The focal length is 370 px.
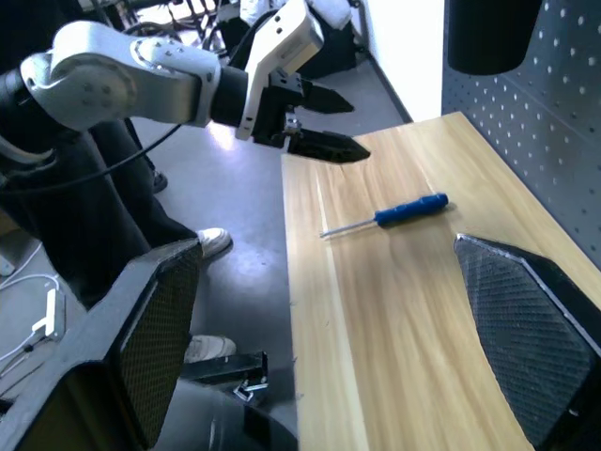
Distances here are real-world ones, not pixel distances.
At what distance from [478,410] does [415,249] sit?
0.170m

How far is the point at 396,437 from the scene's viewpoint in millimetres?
280

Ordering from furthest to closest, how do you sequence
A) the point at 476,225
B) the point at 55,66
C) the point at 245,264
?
1. the point at 245,264
2. the point at 476,225
3. the point at 55,66

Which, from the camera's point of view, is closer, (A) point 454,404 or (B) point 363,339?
(A) point 454,404

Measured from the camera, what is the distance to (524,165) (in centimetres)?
43.1

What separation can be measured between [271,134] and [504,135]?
31.3 centimetres

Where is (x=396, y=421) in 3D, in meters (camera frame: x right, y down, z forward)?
(0.079, 0.154, 0.288)

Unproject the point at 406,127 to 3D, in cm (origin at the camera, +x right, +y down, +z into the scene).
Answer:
(17.3, -15.2, 58.0)

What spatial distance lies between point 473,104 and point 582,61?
239 mm

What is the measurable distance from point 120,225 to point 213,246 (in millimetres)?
638

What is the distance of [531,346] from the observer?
0.070 m

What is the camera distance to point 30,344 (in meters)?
1.286

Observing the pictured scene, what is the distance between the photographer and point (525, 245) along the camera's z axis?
1.218 feet

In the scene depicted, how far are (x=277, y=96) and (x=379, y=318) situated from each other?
224 millimetres

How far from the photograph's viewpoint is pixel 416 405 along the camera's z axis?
0.292 meters

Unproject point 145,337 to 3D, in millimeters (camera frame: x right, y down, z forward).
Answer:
(-27, 20, 66)

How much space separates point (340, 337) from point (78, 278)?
0.681m

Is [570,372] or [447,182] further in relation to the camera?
[447,182]

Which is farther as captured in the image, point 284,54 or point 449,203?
point 449,203

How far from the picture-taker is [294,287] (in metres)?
0.410

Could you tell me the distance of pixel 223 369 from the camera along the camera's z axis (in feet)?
3.273

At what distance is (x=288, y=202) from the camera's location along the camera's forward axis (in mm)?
522

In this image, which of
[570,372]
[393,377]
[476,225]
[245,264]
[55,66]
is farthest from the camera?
[245,264]
